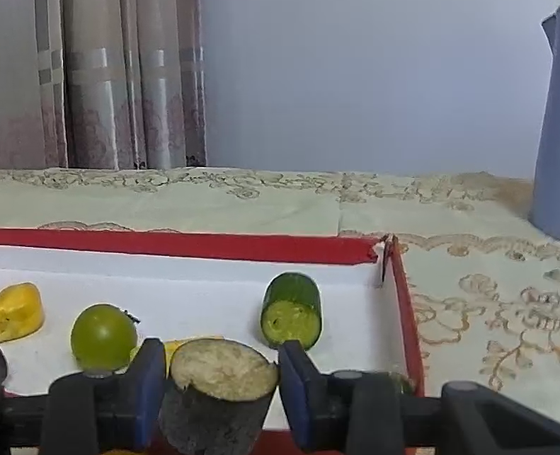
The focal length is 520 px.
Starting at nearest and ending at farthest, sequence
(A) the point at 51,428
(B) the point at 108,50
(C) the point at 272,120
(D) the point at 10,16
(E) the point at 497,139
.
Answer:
(A) the point at 51,428
(D) the point at 10,16
(B) the point at 108,50
(E) the point at 497,139
(C) the point at 272,120

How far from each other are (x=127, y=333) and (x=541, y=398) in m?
0.22

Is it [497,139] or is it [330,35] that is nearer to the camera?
[497,139]

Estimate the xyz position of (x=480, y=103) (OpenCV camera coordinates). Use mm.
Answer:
(441, -266, 1072)

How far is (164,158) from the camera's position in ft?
4.00

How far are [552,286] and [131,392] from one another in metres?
0.36

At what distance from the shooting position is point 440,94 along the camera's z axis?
3.643 feet

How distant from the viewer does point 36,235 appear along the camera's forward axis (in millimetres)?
379

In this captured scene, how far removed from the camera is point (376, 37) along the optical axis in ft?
3.76

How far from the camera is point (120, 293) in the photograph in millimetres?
352

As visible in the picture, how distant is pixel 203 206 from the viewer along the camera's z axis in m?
0.55

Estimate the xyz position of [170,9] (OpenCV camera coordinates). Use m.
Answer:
(-0.246, -0.511, 1.143)

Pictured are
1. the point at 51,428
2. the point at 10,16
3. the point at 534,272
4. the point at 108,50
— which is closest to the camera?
the point at 51,428

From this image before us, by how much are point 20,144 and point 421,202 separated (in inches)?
29.16

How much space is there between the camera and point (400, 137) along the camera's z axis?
1187 mm

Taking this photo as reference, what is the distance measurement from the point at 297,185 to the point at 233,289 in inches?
11.17

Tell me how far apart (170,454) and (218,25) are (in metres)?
1.32

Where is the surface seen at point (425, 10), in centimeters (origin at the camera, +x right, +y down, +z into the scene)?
(33.2, -47.4, 107.1)

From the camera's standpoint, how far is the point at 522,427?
0.249ft

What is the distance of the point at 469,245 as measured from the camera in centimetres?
45.0

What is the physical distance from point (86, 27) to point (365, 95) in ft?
2.10

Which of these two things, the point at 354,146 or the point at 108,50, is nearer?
the point at 108,50

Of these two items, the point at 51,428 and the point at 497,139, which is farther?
the point at 497,139
